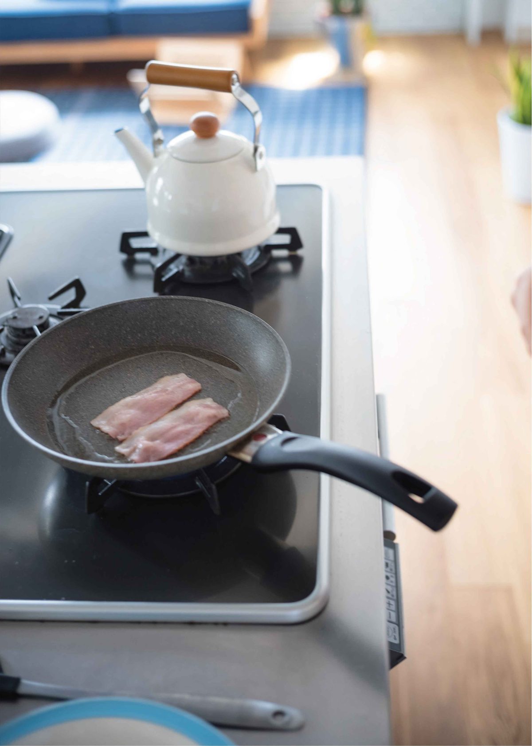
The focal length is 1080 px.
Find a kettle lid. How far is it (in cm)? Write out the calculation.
Position in the image: (205, 141)
Edges: (168, 144), (245, 138)
Size in pixels = sqrt((245 - 168)**2 + (144 - 138)**2) = 77 px
Physical size ~ 8.8 cm
Distance from the camera = focal length * physical size / size in pixels = 1080 * 8.8 / 77 = 123.4 cm
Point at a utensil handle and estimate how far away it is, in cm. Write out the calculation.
Position in the image: (188, 703)
Edges: (0, 685), (302, 718)
Size in pixels = sqrt((302 - 0)**2 + (718 - 685)**2) = 304 px
Physical size ~ 23.8 cm
Distance from the camera = focal length * physical size / size in pixels = 1080 * 23.8 / 304 = 84.6 cm
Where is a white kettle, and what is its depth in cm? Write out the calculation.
Position in the image: (204, 173)
Edges: (175, 65), (226, 253)
Size in pixels = sqrt((226 - 175)**2 + (253 - 65)**2) = 195 px
Physical size ~ 22.1 cm
Distance from the camera = focal length * physical size / size in pixels = 1080 * 22.1 / 195 = 122.4 cm
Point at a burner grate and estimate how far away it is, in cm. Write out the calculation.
Position in the image: (171, 483)
Edges: (85, 504), (289, 428)
Size in pixels = sqrt((289 - 85)**2 + (504 - 428)**2) = 218 px
Physical size ~ 20.1 cm
Distance from the camera = focal length * physical size / size in pixels = 1080 * 20.1 / 218 = 99.6 cm
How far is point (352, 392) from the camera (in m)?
1.109
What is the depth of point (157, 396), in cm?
105.7
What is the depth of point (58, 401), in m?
1.068
